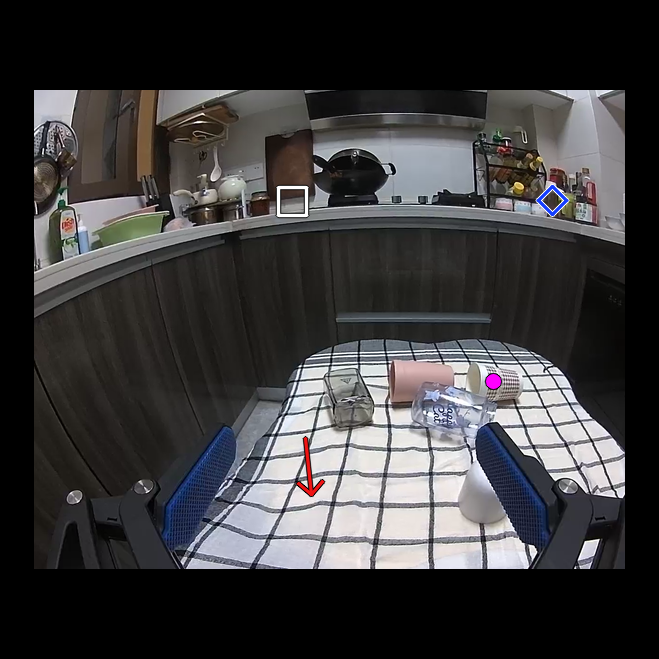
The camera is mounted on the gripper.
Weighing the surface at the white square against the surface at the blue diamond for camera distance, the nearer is the surface at the blue diamond.
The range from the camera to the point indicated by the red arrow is 32.6 cm.
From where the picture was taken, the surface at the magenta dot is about 43.0 cm away.
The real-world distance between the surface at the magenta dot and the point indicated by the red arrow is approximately 34.3 cm.
